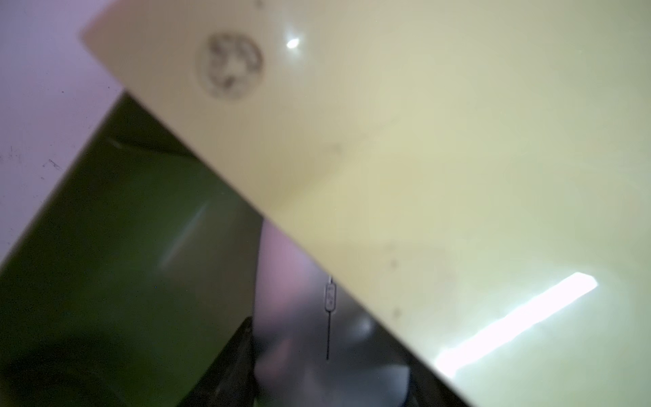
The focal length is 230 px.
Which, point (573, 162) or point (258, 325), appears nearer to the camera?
point (573, 162)

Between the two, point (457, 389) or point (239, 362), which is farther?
point (239, 362)

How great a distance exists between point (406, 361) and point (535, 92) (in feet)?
0.240

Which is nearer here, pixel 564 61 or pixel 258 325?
pixel 564 61

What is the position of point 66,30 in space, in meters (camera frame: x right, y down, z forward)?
(-0.292, -0.179, 0.255)

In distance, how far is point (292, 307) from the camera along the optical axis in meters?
0.078

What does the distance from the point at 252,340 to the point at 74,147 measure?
30.6cm

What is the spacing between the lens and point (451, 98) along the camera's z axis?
0.045m

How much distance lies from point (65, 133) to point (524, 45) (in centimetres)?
37.6

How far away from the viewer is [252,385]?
81mm

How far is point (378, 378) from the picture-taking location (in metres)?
0.073

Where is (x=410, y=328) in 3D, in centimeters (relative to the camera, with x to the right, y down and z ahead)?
(1.8, 2.6, 5.0)

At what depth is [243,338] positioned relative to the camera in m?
0.080

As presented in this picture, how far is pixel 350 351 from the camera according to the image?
7.5cm

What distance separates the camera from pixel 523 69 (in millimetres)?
45

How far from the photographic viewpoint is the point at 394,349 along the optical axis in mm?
73

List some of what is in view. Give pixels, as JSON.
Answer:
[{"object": "silver mouse", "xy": [317, 338]}]

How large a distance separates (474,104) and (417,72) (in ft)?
0.041
